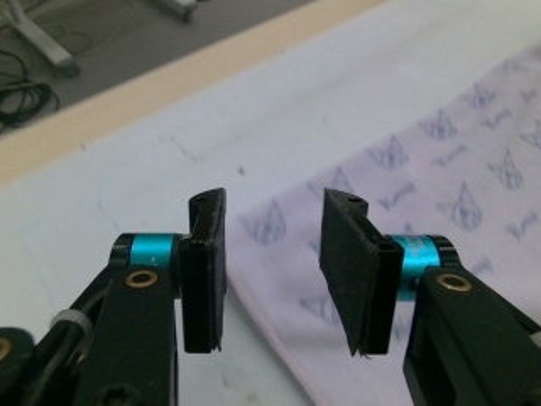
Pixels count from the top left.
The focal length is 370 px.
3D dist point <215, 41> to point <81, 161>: 1.329 metres.
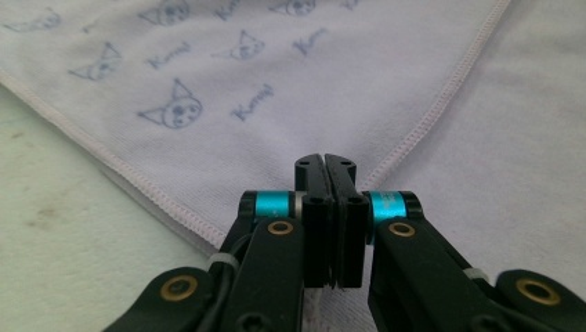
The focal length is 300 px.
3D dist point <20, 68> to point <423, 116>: 0.229 metres.
